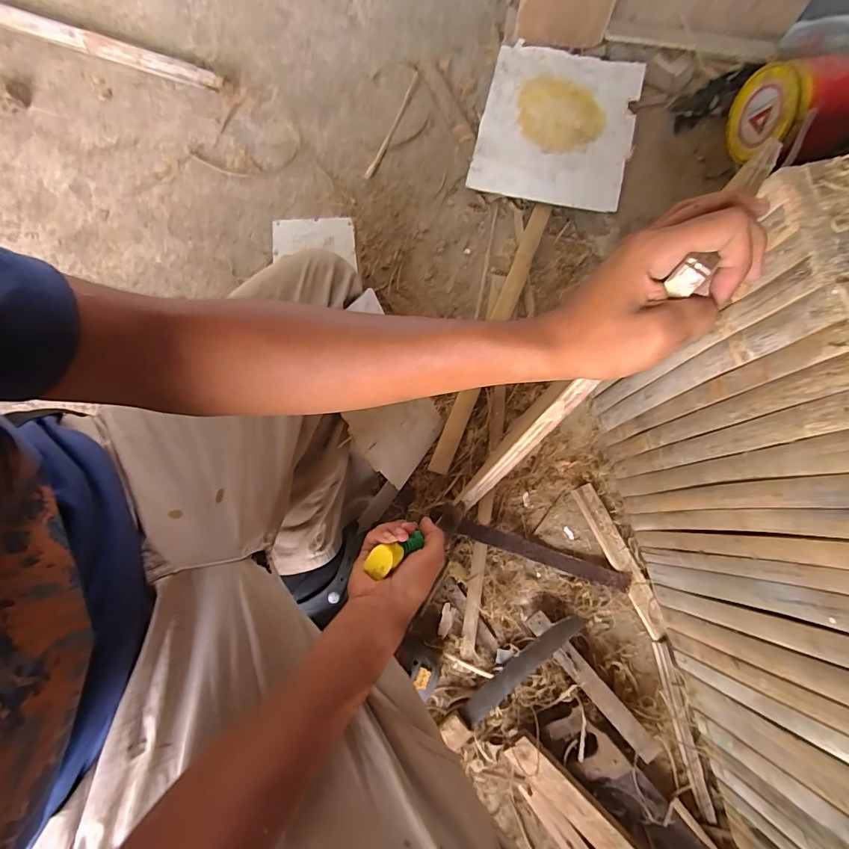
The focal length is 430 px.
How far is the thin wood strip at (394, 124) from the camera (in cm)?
86.9
